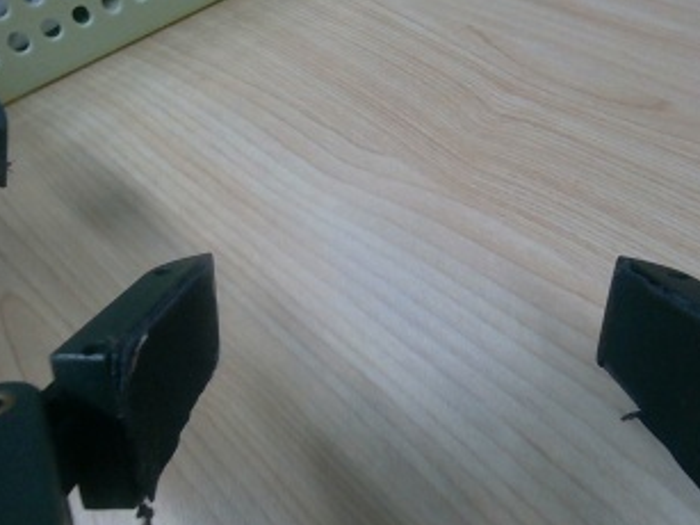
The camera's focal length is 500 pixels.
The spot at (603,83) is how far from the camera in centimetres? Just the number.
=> 21
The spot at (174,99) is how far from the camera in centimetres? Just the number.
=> 22
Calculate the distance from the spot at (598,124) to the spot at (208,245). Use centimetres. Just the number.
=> 15
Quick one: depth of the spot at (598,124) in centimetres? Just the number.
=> 19
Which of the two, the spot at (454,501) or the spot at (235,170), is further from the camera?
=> spot at (235,170)
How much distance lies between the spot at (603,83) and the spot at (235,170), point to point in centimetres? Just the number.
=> 16
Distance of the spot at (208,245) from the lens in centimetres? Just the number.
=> 17
